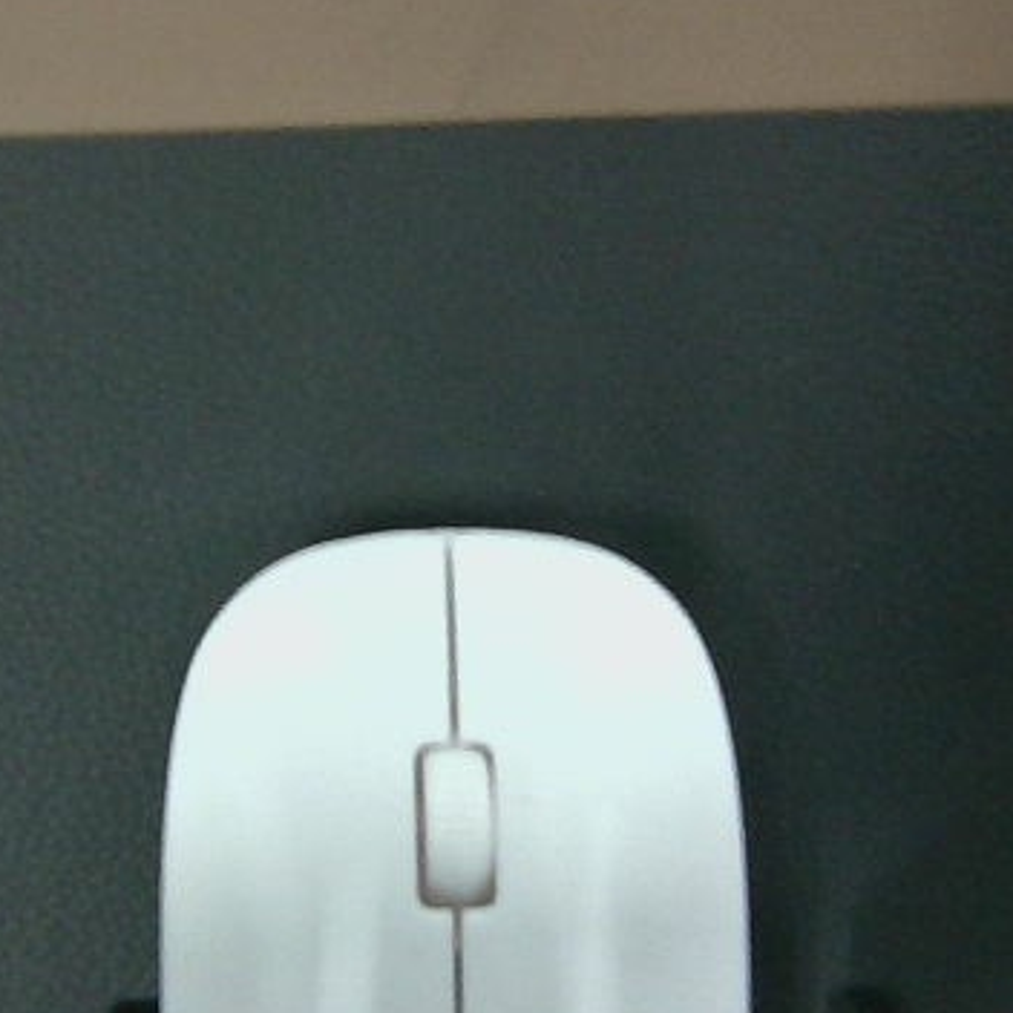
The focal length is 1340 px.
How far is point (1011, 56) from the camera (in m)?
0.140
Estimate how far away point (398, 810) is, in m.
0.130
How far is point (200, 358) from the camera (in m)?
0.142
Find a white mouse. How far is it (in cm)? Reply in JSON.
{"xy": [456, 982], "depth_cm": 13.0}
